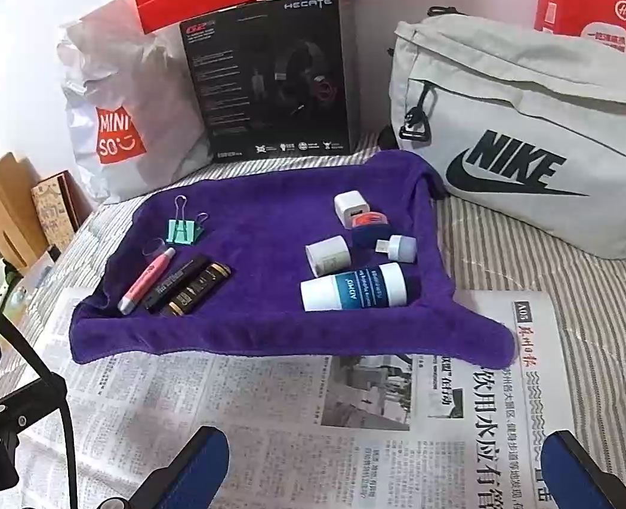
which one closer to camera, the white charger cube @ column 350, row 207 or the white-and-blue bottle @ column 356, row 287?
the white-and-blue bottle
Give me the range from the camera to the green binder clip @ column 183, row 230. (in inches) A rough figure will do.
about 16in
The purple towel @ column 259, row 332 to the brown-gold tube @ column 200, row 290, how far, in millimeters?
about 96mm
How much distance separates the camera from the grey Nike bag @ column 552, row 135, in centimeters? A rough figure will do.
about 27cm
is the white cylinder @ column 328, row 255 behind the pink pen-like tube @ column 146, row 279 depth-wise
no
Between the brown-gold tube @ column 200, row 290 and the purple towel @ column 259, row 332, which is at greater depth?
the brown-gold tube
